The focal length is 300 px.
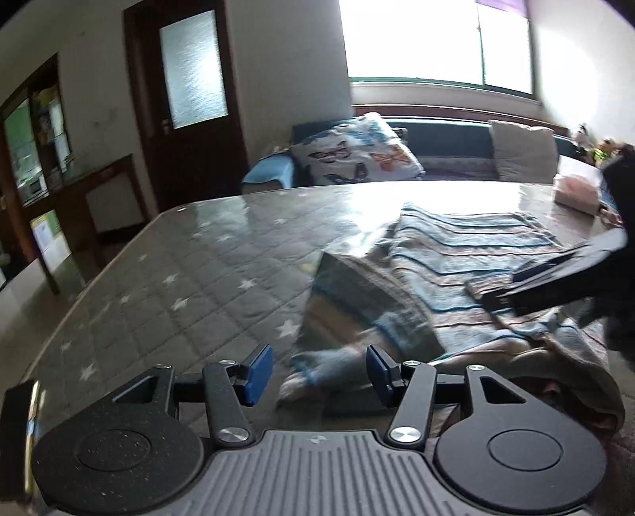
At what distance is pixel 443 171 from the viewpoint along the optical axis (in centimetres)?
177.4

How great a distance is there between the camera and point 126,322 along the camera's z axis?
12.15 inches

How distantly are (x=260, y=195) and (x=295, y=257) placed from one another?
12.07 inches

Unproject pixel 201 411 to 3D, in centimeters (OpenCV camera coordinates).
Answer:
(-9.7, 11.0, 20.9)

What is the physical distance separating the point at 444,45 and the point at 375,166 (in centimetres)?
187.8

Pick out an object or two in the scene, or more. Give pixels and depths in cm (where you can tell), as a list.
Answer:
- tissue box (577, 191)
- dark door (191, 91): 191.5 cm
- garment (456, 254): 36.6 cm

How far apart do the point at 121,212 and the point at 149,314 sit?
246.2 cm

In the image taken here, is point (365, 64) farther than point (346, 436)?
Yes

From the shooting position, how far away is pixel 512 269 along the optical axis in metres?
0.33

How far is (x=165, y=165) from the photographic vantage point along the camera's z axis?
211.9 centimetres

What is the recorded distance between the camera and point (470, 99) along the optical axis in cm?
208.8

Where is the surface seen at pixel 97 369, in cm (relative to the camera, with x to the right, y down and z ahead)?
(-24.9, 10.2, 24.5)

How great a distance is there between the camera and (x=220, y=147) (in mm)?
2037

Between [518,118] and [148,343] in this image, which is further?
[518,118]

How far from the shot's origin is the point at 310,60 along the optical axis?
5.147 ft

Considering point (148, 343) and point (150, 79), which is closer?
point (148, 343)

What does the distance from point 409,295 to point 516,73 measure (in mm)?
3371

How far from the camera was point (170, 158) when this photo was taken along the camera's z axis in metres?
2.09
